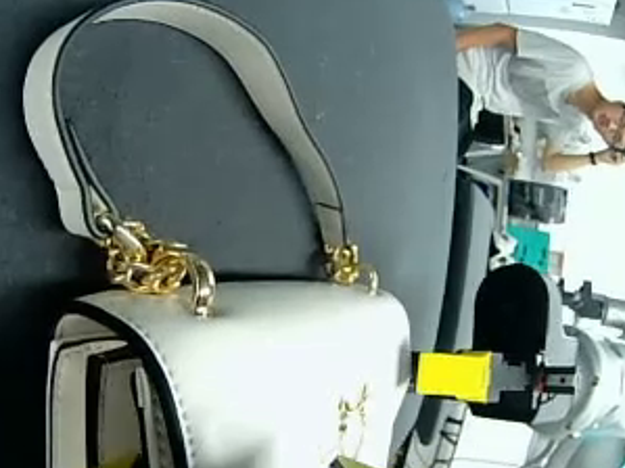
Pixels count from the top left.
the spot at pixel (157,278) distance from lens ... 4.5 in
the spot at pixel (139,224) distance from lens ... 5.1 in
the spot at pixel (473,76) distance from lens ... 59.9 in
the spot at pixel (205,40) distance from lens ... 5.9 in
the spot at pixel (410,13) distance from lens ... 16.5 in
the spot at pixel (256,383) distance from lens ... 4.3 in
